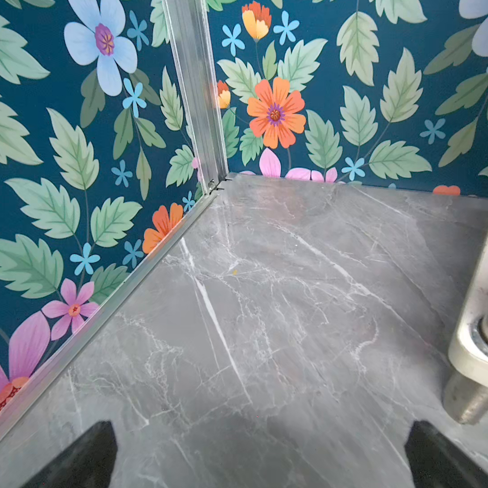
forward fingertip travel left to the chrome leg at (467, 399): 2.3 inches.
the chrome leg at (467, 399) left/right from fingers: 4.7 inches right.
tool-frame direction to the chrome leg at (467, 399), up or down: Down.
